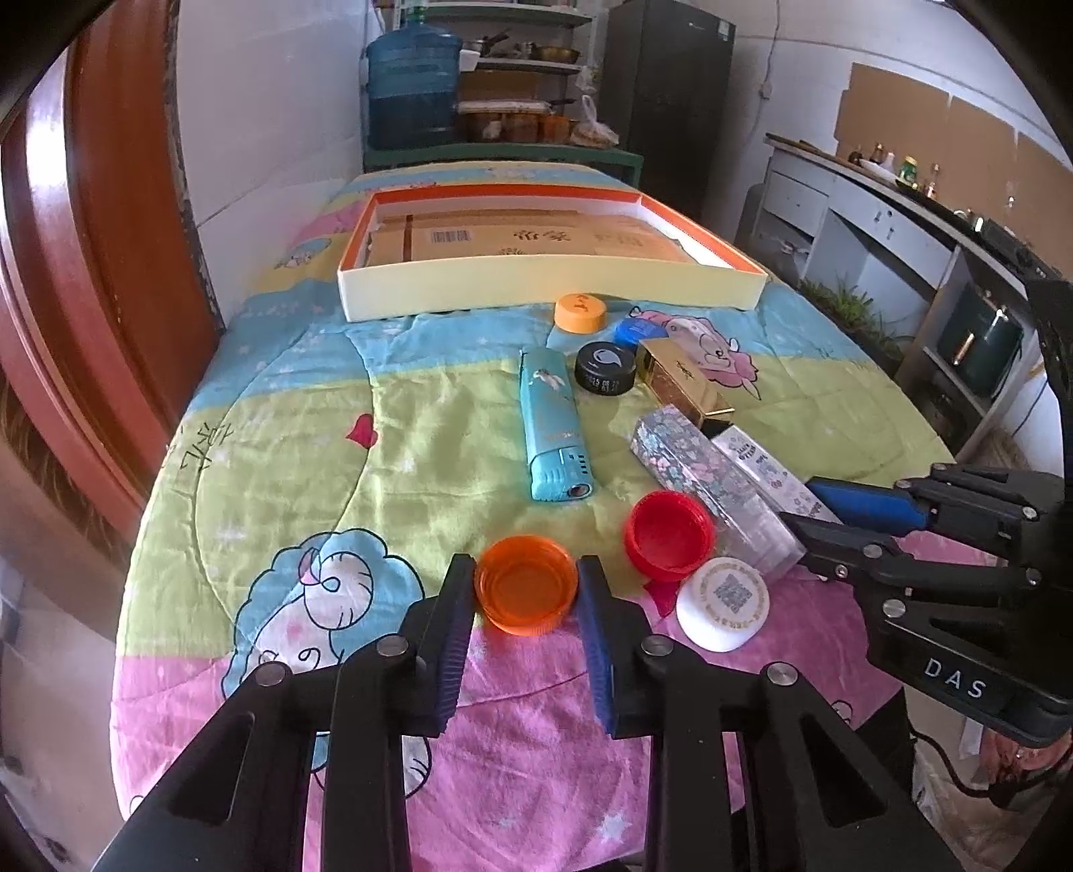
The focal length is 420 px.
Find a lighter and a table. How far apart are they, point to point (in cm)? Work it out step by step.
Lighter: at (553, 423), depth: about 16.2 cm
Table: at (281, 430), depth: about 16.0 cm
Difference across the image: about 11.9 cm
Depth difference = 16.2 - 16.0 = 0.2 cm
Straight-line distance = sqrt(difference across the image^2 + depth difference^2) = sqrt(11.9^2 + 0.2^2) = 11.9 cm
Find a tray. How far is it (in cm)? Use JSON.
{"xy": [550, 296], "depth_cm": 24.1}
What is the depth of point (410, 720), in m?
0.064
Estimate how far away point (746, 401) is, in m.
0.197
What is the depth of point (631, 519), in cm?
13.3
